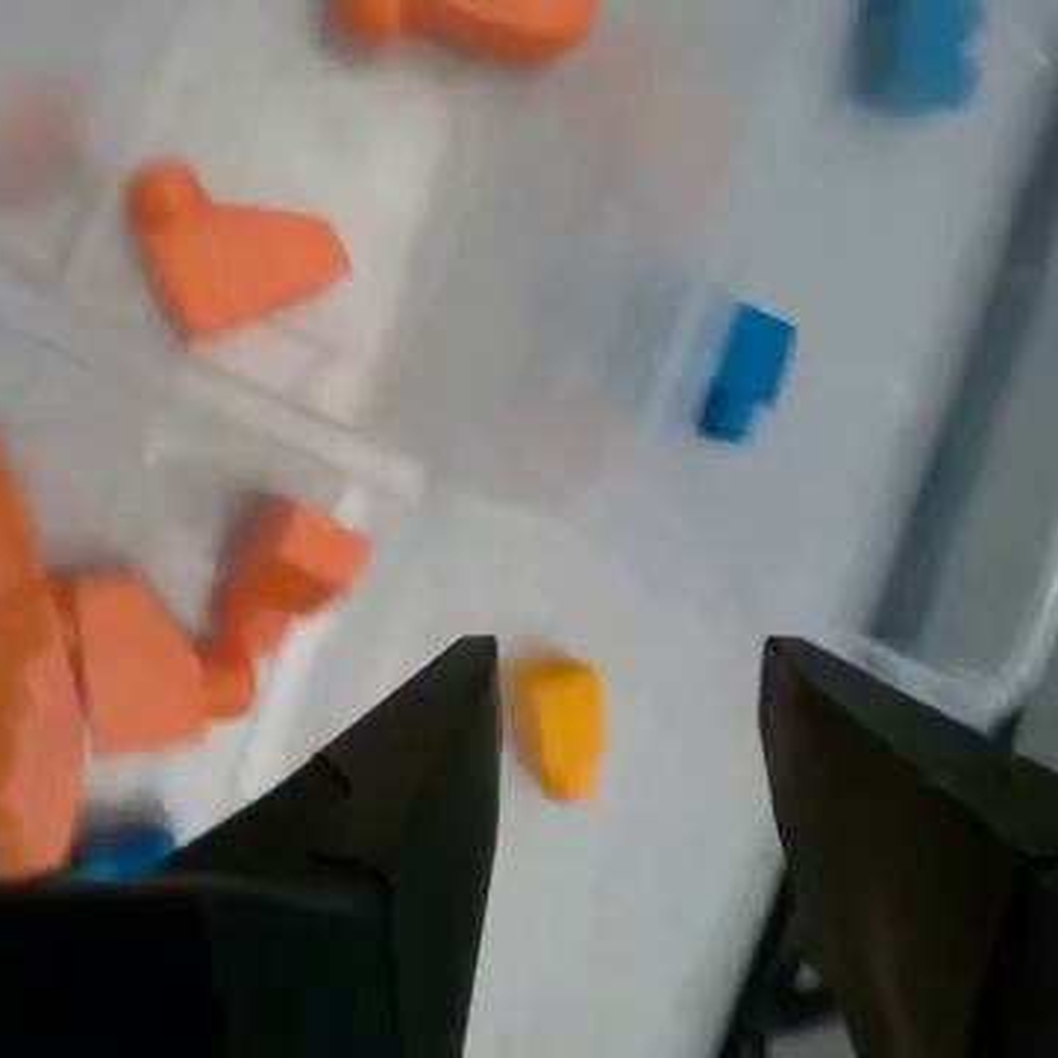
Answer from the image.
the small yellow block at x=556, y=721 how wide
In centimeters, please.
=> About 3.7 centimeters
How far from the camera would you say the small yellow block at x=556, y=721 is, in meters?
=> About 0.409 meters
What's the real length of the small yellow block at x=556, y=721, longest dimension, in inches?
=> About 2.4 inches
